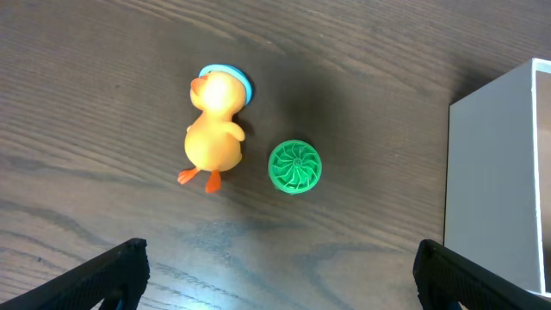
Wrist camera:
Would the green toy need to move right to be level horizontally with the gripper, the gripper staying put? Reply YES or NO. Answer: NO
To get to the green toy, does the duck need to travel up or down in the frame? Answer: down
Looking at this image, is the gripper to the left of the duck? Reply YES or NO. Answer: NO
